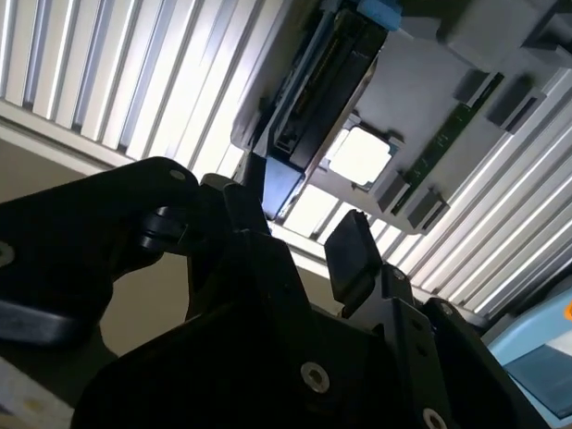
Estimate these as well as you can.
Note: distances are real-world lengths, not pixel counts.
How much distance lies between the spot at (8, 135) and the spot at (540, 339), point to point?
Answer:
The distance is about 22.1 in.
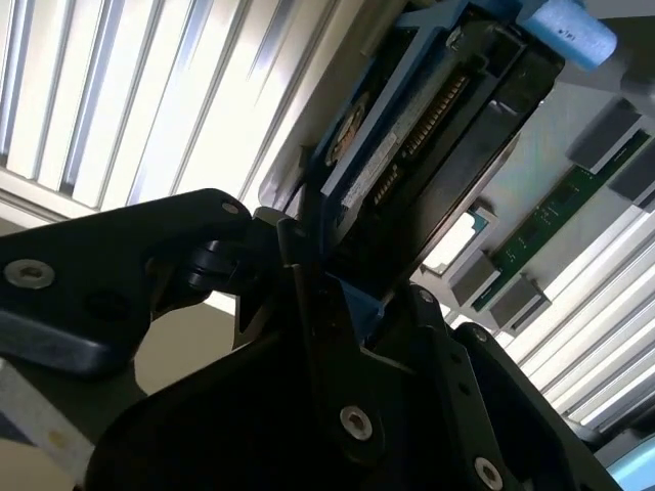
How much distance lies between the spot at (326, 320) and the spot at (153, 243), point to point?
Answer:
The distance is about 1.6 in.
